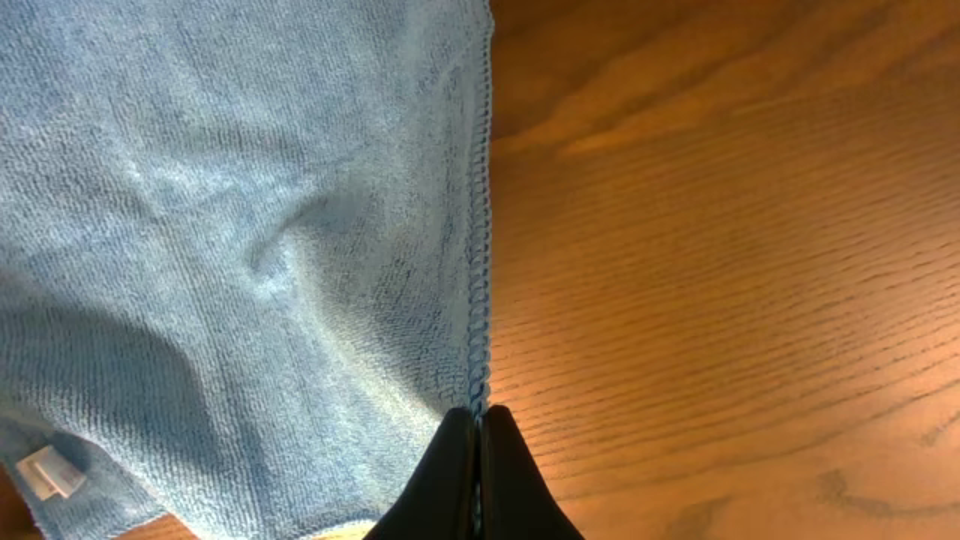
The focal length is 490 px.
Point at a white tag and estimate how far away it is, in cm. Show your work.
Pixel: (51, 477)
Opposite edges: (30, 455), (69, 494)
Apparent span = √((69 − 30)² + (494 − 455)²) = 55 px
Actual span ≈ 2.4 cm
Depth = focal length × actual span ÷ apparent span = 490 × 2.4 ÷ 55 = 21.4 cm
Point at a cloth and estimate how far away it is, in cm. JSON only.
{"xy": [245, 219], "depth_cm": 20.2}
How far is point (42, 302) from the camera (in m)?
0.206
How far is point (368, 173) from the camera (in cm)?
20.1
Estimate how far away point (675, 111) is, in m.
0.209
